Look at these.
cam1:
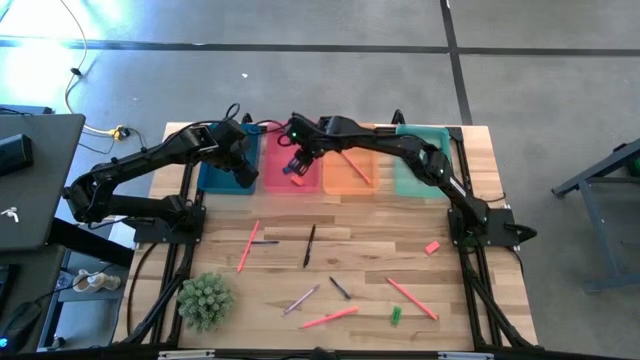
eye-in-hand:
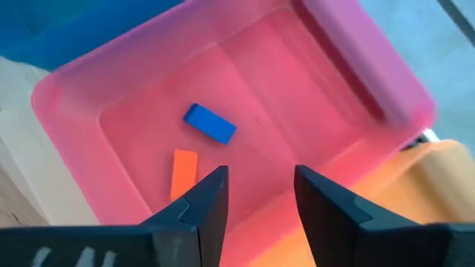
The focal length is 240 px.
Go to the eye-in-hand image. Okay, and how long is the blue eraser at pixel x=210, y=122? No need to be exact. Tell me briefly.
Roughly 49 mm at its longest.
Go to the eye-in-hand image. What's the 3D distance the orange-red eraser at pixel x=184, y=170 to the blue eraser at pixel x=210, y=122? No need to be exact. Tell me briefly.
About 52 mm, straight-line.
